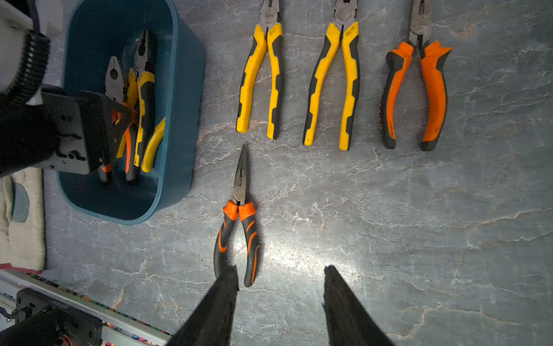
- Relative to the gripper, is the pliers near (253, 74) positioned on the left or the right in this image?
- left
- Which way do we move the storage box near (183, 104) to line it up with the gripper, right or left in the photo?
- right
